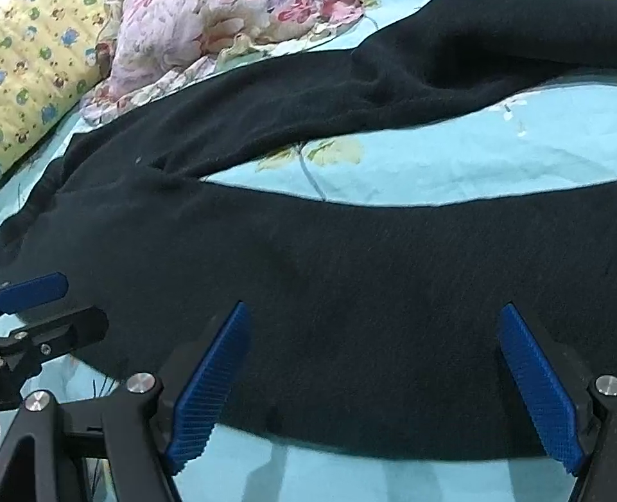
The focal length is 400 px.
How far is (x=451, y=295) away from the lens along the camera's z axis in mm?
151

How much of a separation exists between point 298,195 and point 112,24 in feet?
1.95

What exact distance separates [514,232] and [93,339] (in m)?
0.20

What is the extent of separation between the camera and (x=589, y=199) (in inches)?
5.43

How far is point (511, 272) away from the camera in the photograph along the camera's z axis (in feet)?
0.46

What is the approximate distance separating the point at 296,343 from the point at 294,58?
282 millimetres

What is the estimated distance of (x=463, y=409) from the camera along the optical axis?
124 mm

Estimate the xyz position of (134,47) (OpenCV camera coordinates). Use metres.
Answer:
(-0.273, -0.287, 0.495)

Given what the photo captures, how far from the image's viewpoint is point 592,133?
164 millimetres

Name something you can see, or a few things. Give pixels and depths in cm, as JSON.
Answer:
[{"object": "turquoise floral sheet", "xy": [603, 109], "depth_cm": 16.9}]

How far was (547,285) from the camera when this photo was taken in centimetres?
12.9

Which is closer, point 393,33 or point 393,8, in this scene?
point 393,33

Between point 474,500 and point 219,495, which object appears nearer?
point 474,500

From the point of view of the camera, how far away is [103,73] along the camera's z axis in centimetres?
58.9

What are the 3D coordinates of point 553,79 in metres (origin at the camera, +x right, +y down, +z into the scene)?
(0.158, -0.110, 0.205)

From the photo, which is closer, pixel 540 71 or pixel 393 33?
pixel 540 71

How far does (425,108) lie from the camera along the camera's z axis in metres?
0.24

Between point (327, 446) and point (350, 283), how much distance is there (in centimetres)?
7.4
